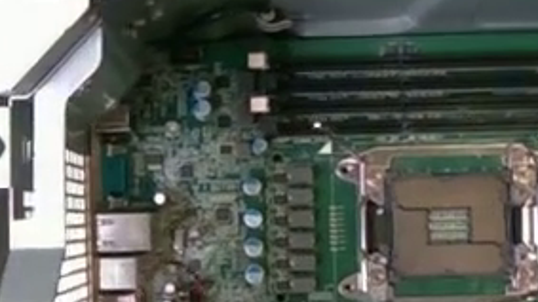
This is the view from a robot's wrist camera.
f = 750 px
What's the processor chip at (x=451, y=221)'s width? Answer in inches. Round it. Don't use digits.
two inches
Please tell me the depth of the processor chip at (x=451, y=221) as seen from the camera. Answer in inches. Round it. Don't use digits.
fourteen inches
